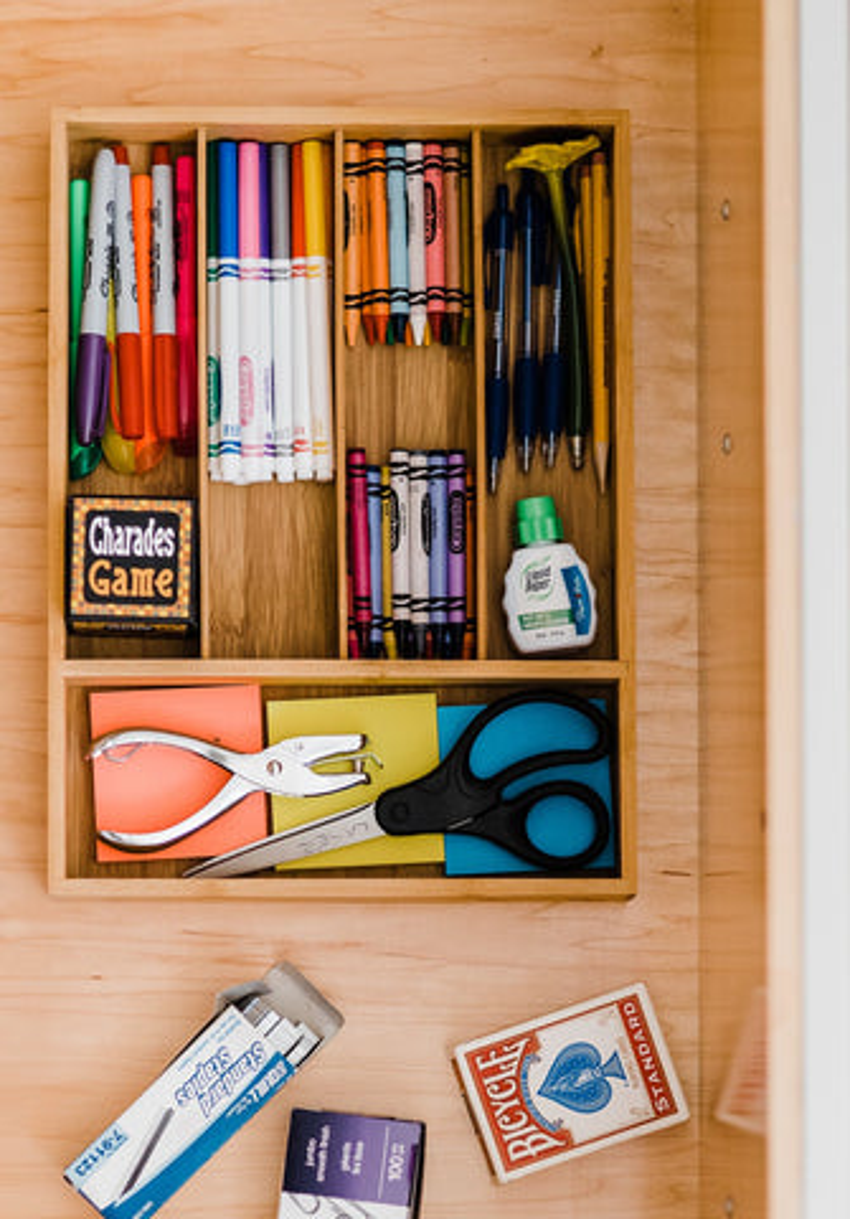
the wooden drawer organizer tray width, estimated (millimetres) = 261
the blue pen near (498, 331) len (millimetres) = 137
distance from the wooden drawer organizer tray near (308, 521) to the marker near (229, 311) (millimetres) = 101
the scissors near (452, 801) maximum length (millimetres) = 192
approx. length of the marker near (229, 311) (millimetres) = 150
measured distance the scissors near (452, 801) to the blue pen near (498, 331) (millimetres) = 210
